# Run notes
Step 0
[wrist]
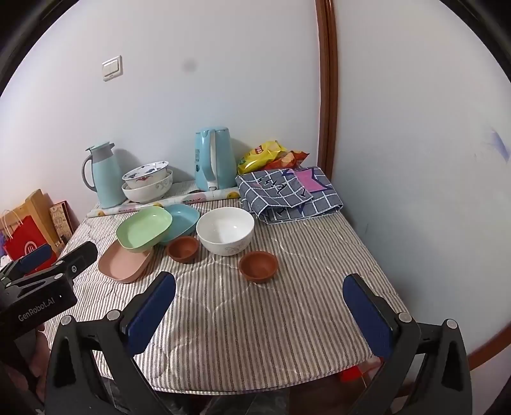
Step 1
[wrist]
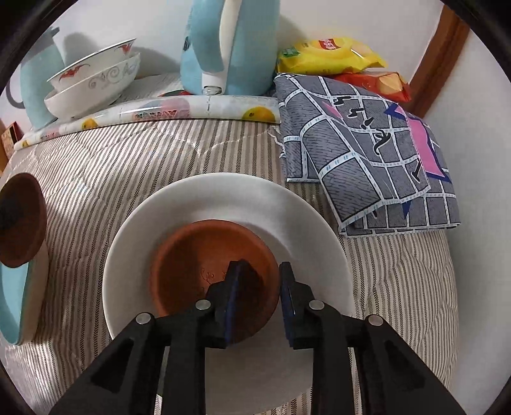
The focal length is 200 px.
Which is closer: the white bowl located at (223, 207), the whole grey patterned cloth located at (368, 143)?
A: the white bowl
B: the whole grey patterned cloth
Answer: A
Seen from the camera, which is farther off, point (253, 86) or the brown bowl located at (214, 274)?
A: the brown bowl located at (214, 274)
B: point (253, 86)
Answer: B
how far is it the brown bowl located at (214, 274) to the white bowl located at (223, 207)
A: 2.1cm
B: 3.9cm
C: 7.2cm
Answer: B
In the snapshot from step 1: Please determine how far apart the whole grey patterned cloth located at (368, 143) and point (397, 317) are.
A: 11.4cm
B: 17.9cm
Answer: B
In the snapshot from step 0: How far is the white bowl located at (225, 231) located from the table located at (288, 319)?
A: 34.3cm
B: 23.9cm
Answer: B
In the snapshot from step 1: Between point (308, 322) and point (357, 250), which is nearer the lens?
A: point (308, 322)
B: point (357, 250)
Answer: A
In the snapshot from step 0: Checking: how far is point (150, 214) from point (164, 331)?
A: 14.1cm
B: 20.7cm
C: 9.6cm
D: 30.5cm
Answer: D
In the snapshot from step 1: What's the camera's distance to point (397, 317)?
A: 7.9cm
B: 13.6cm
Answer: B
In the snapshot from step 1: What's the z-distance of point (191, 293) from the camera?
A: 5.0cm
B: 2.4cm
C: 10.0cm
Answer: C
